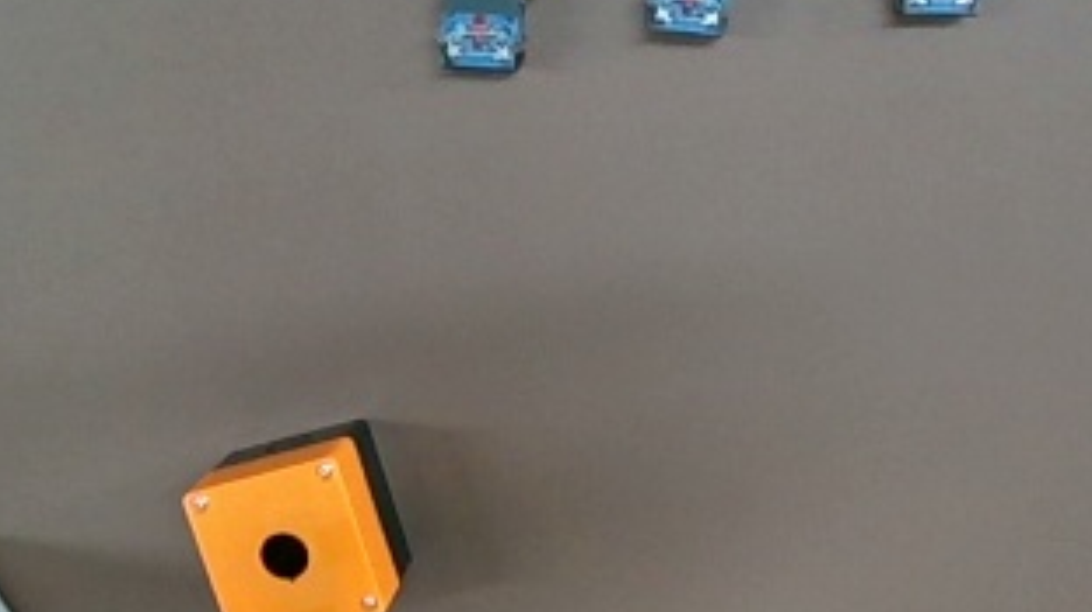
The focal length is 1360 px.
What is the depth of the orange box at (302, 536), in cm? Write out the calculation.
Real size ≈ 8.3 cm
Opposite edges: (209, 566), (392, 509)
Apparent size = √((392 − 209)² + (566 − 509)²) = 192 px
Depth = focal length × real size ÷ apparent size = 1360 × 8.3 ÷ 192 = 58.8 cm
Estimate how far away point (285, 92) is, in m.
0.62
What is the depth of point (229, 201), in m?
0.63
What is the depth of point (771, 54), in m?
0.62
